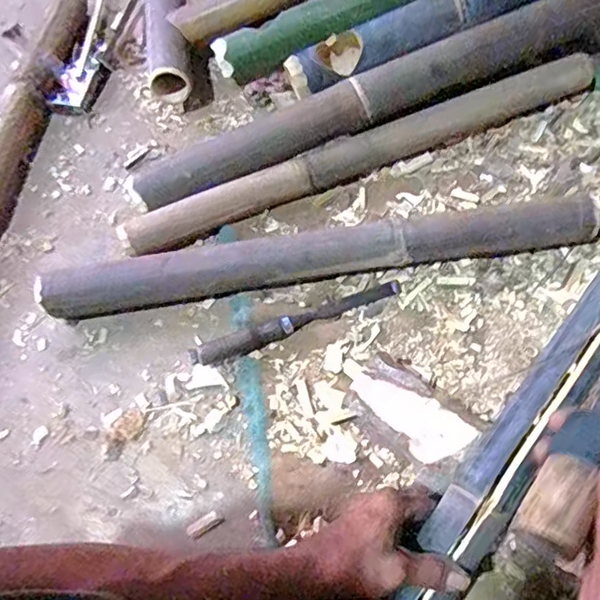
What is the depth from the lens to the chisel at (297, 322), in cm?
64.8
